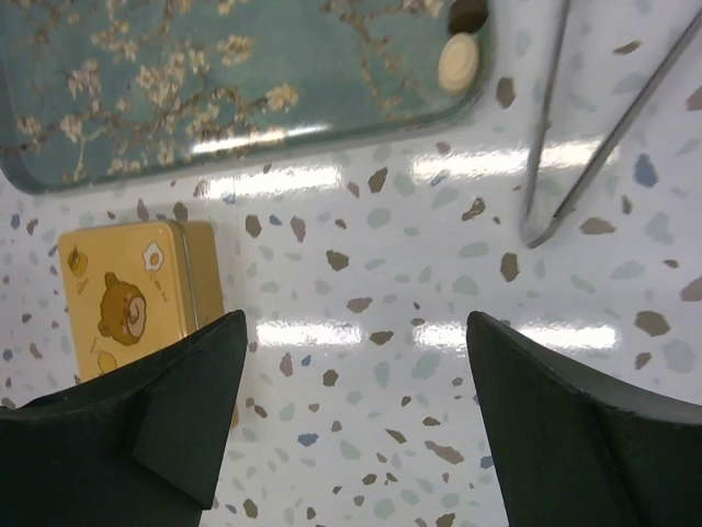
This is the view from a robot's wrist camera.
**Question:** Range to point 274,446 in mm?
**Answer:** 376 mm

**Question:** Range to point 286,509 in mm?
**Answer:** 382 mm

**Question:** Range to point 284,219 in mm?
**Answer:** 347 mm

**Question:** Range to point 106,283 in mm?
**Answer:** 338 mm

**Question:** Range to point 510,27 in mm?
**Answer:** 283 mm

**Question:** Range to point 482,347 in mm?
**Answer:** 130 mm

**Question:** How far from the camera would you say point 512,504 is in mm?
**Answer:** 105 mm

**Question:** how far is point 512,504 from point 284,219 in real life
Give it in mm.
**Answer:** 278 mm

